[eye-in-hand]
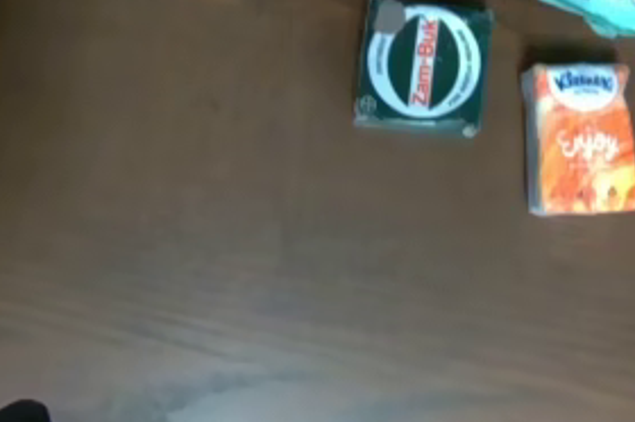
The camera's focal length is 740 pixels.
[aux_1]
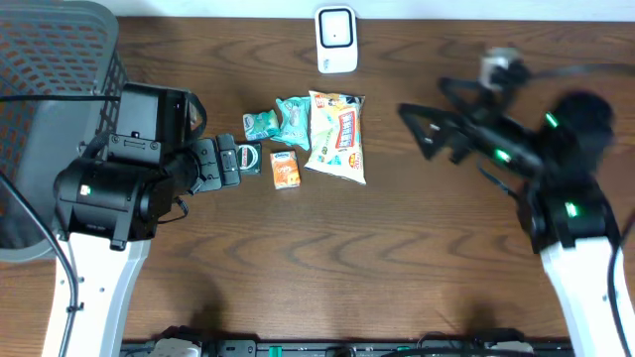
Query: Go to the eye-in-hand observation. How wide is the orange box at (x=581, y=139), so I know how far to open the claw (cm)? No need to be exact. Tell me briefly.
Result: Looks like 5 centimeters.
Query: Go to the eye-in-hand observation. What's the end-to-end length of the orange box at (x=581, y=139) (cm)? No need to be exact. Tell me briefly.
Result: I make the orange box at (x=581, y=139) about 7 centimeters.
